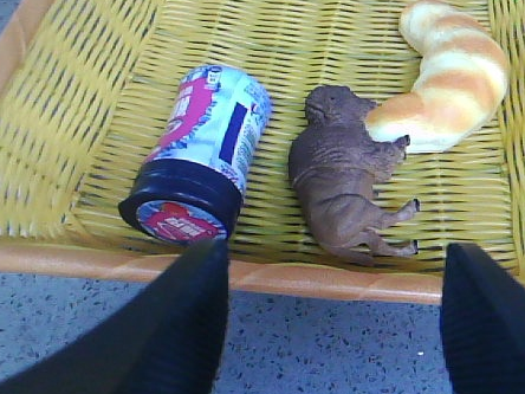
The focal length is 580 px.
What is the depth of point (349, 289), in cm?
20.5
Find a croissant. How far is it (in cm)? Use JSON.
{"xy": [457, 92], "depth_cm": 30.2}
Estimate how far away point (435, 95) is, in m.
0.302
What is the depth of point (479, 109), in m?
0.307
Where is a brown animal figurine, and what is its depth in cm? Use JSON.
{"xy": [336, 163], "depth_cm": 28.1}
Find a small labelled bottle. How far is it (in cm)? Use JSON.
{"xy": [183, 199], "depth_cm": 24.1}
